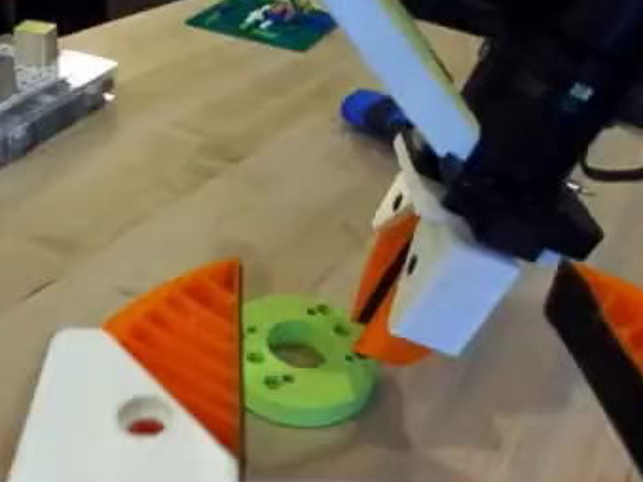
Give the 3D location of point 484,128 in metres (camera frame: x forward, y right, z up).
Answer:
(0.291, 0.065, 0.046)

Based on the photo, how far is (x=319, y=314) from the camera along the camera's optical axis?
412 mm

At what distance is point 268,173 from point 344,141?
100mm

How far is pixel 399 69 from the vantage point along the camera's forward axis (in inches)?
10.86

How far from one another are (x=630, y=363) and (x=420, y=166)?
18.6cm

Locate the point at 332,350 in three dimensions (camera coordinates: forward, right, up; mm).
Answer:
(395, 6, -62)

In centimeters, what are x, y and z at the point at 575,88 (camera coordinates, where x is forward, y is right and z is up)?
(27.4, 9.4, 5.7)

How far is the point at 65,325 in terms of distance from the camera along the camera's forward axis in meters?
0.397

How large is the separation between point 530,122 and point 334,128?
399 millimetres

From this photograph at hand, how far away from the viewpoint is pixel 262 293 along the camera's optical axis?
451 mm

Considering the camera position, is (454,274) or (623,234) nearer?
(454,274)

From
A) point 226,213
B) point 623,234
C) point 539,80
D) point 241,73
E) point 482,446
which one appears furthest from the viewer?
point 241,73

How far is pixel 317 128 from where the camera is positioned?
66.5 cm

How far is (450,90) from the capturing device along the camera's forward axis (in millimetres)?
282

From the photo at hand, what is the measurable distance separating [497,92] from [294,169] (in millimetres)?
318

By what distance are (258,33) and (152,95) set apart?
0.240m

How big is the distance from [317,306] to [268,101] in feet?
1.119

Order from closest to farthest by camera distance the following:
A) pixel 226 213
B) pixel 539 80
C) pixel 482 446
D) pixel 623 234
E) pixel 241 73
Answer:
pixel 539 80, pixel 482 446, pixel 226 213, pixel 623 234, pixel 241 73

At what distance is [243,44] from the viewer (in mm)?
828

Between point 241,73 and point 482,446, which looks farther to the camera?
point 241,73

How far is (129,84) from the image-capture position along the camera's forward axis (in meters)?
0.688

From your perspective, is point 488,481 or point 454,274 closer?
point 454,274

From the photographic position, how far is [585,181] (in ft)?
2.136
